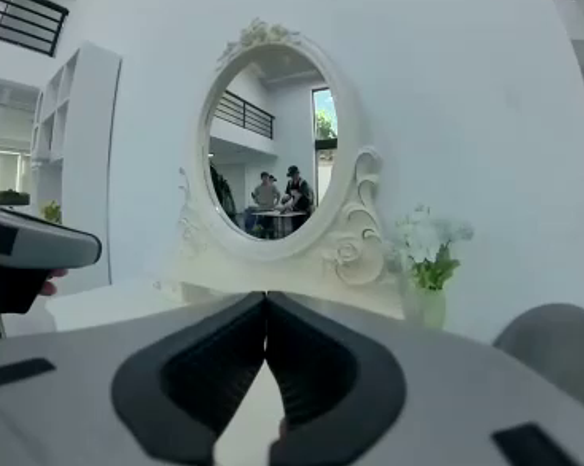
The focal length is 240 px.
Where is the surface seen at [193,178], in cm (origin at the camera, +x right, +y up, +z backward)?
(-31.3, 16.3, -71.0)

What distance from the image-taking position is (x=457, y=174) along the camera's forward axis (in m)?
0.481

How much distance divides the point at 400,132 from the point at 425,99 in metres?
0.102

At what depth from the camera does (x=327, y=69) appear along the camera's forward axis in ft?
1.626

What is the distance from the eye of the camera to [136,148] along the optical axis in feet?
2.873

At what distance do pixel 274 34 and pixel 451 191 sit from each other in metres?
0.611

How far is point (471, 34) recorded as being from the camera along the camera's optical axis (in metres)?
0.393

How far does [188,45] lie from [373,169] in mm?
817

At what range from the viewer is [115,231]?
3.346 feet

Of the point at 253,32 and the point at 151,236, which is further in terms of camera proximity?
the point at 151,236

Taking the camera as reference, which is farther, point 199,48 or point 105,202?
point 105,202

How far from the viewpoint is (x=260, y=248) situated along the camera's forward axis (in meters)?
0.660

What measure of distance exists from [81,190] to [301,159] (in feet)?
3.546

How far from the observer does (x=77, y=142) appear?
0.831 metres

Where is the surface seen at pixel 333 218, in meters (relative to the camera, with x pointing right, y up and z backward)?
(0.097, 0.032, -0.569)

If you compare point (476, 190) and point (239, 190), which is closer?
point (476, 190)

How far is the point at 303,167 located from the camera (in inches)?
24.00

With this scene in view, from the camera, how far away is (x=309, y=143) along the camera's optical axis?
0.592m

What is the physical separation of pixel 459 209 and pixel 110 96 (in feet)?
5.007

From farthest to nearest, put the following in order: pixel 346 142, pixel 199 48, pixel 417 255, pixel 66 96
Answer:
pixel 66 96 > pixel 199 48 > pixel 346 142 > pixel 417 255

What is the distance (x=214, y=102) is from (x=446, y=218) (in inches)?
28.79

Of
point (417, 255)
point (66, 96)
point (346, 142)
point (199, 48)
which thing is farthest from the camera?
point (66, 96)

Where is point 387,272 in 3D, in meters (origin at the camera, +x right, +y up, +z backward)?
(0.215, -0.095, -0.549)
